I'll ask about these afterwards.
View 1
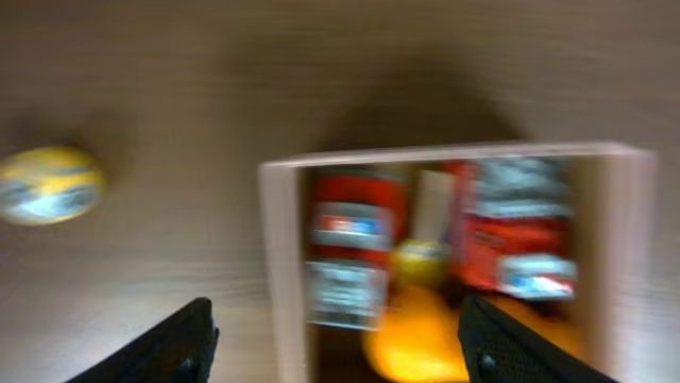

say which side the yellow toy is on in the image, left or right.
Left.
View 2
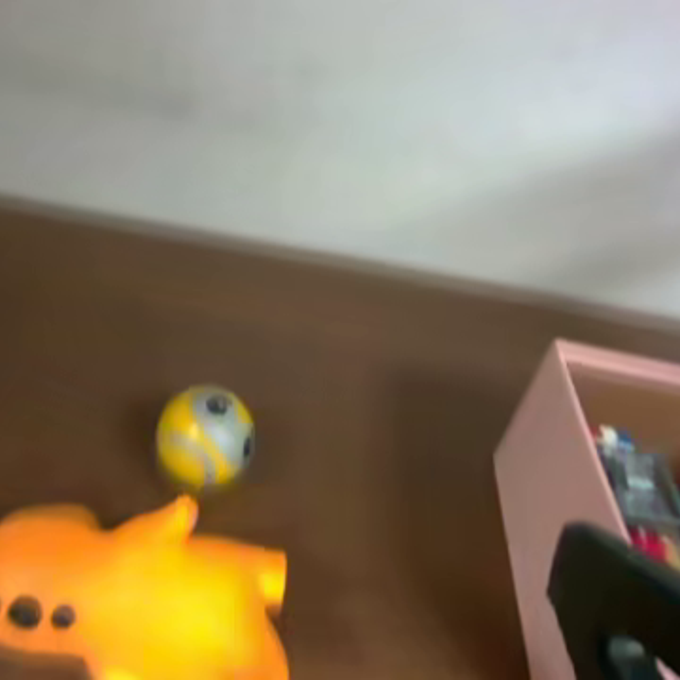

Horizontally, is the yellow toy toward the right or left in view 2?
Left.
